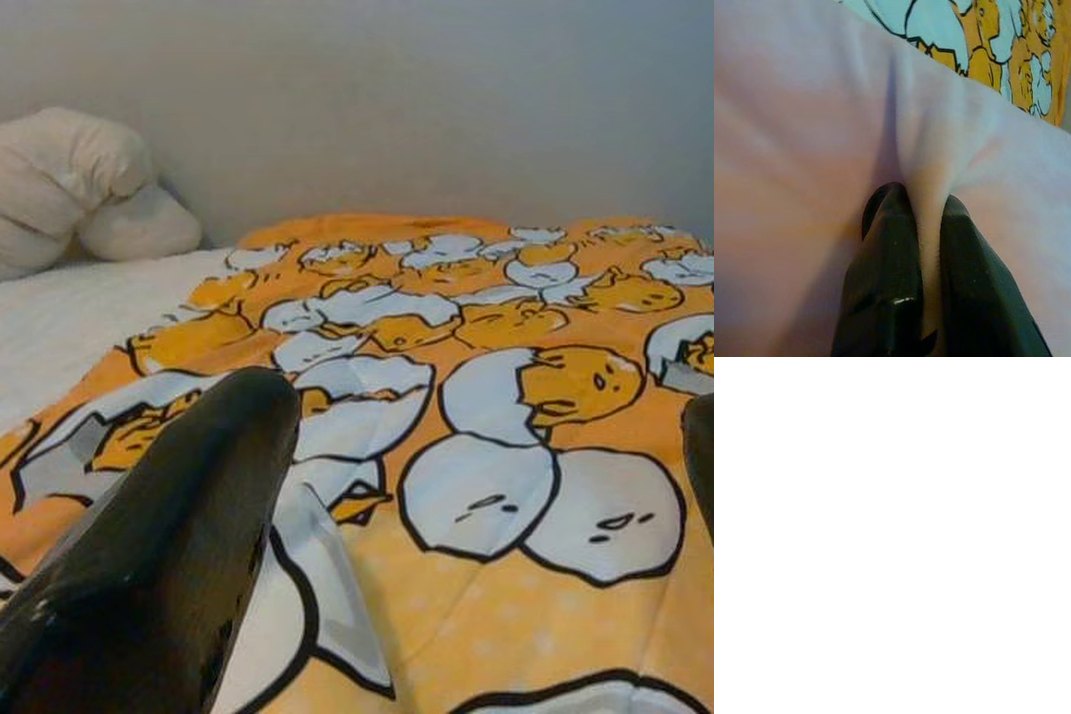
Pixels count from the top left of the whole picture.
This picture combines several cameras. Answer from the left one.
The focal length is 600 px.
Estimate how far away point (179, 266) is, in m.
1.034
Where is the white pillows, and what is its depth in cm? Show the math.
Pixel: (66, 192)
Endpoints: (55, 109), (79, 244)
Size in the image = sqrt((79 - 55)^2 + (244 - 109)^2) = 137 px
Real size ≈ 23.5 cm
Depth = focal length * real size / size in the image = 600 * 23.5 / 137 = 102.9 cm
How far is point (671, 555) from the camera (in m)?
0.311
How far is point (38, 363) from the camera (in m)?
0.671
